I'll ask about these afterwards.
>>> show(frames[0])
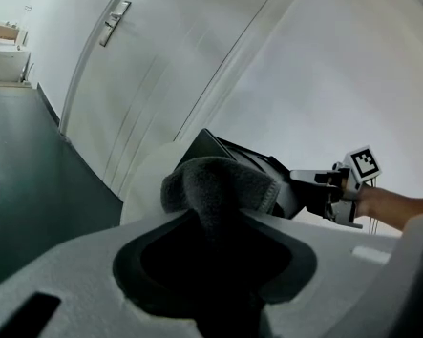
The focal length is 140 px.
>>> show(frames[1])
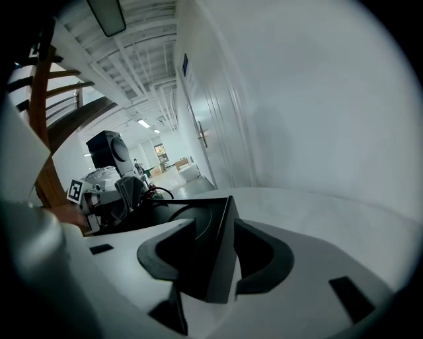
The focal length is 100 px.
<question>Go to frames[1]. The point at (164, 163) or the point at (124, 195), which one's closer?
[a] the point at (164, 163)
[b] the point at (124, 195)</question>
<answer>[b]</answer>
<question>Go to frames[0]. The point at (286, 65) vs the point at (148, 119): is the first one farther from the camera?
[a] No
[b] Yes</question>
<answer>[a]</answer>
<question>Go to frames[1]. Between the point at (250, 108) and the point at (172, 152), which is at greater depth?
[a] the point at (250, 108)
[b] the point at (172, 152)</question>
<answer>[b]</answer>
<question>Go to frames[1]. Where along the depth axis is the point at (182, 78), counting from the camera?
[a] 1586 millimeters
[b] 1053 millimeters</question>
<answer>[b]</answer>
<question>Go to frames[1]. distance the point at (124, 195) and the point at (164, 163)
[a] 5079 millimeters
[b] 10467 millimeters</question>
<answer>[a]</answer>
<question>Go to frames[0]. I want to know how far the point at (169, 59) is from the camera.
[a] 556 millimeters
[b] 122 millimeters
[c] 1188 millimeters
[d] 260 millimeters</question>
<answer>[a]</answer>
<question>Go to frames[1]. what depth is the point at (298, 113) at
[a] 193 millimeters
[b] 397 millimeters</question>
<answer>[a]</answer>
